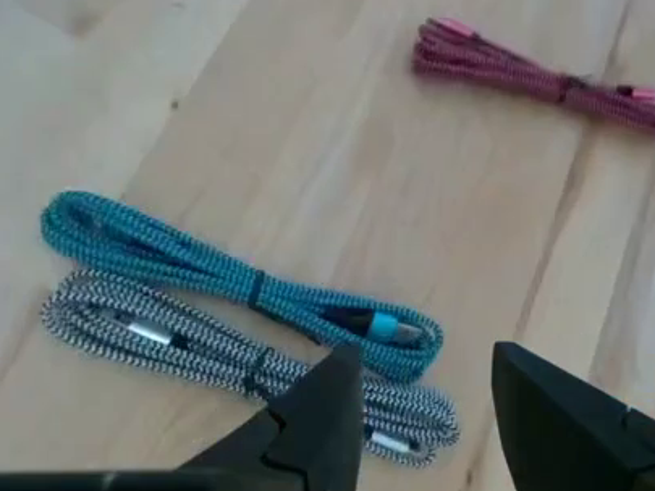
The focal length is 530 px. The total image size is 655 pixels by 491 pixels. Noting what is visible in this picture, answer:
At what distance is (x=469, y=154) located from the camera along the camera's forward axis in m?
0.268

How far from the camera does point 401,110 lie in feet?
0.871

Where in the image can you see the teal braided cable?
(235, 280)

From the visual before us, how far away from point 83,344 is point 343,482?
155mm

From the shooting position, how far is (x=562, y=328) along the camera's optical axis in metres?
0.257

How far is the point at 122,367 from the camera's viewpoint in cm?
21.1

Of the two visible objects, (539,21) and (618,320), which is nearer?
(618,320)

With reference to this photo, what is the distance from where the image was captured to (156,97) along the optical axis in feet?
0.785

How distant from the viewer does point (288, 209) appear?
241 mm

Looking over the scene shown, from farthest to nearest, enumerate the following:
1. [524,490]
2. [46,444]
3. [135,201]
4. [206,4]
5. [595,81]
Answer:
[595,81], [206,4], [135,201], [46,444], [524,490]

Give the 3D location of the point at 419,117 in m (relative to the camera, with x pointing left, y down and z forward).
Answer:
(-0.048, -0.066, 0.267)

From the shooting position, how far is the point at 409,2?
0.282 meters

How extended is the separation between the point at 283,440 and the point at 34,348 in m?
0.176

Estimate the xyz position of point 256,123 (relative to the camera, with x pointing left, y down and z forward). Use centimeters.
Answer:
(3.2, -5.6, 24.7)

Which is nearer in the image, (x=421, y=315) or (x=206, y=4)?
(x=421, y=315)

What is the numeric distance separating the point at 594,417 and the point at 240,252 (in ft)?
0.593

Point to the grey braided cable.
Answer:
(228,360)

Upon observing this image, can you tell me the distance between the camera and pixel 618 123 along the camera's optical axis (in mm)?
296

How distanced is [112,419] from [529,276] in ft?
0.657
